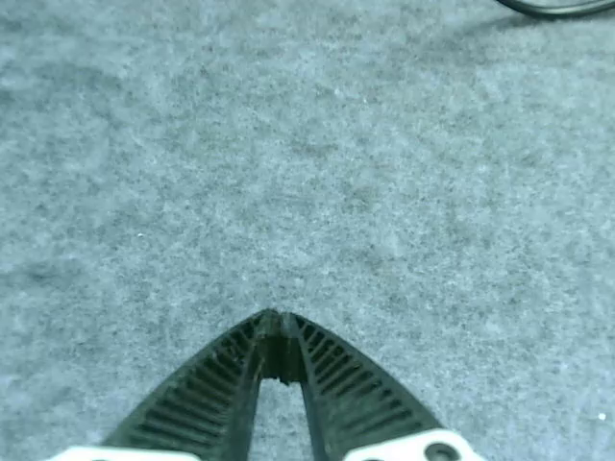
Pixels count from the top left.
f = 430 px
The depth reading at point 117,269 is 14.6 cm.
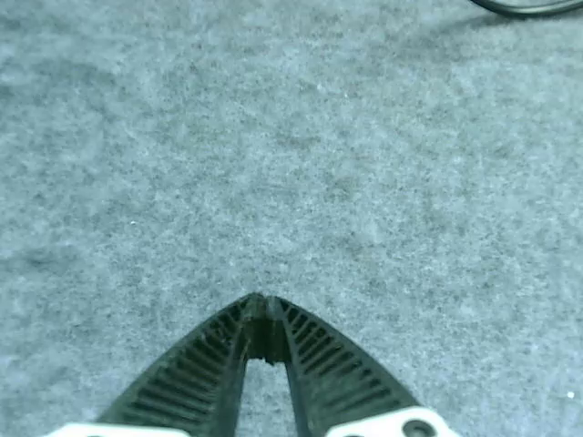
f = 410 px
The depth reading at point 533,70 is 17.1 cm.
